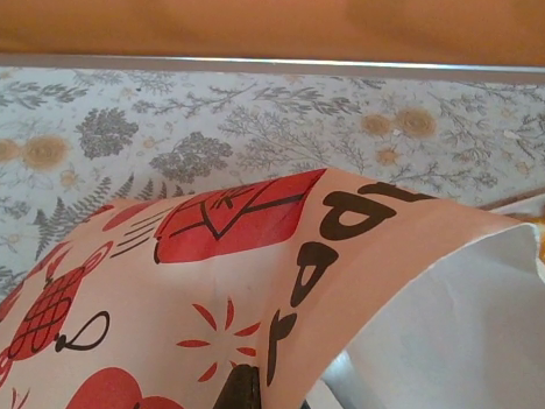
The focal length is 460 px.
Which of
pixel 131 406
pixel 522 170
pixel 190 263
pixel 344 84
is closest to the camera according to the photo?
pixel 131 406

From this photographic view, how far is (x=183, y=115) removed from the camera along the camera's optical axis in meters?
0.45

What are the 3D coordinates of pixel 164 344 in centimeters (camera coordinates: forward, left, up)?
(13.6, 3.3, -4.3)

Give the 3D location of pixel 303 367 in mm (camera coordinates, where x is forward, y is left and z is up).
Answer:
(81, -6, -29)

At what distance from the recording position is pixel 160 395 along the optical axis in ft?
0.41

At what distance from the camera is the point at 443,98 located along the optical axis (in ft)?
1.57

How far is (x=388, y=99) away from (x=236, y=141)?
16.4cm

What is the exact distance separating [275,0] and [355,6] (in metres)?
0.08

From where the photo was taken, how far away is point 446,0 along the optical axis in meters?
0.47

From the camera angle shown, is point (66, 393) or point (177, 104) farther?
point (177, 104)

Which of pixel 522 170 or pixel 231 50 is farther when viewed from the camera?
pixel 231 50

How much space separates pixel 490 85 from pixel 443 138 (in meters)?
0.10

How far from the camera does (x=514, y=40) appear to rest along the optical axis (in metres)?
0.51

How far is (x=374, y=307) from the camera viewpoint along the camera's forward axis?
0.08 metres

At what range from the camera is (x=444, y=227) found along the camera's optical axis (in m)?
0.09

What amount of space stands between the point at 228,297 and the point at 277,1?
406 mm

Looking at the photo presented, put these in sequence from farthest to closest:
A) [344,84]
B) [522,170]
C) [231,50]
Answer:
[231,50] → [344,84] → [522,170]

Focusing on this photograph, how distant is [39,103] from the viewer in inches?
17.56

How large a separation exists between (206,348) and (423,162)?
0.35m

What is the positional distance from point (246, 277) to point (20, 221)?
316mm

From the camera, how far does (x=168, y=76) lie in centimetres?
47.4

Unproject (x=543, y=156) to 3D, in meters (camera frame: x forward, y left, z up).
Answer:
(0.446, -0.258, 0.045)

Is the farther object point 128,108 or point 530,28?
point 530,28
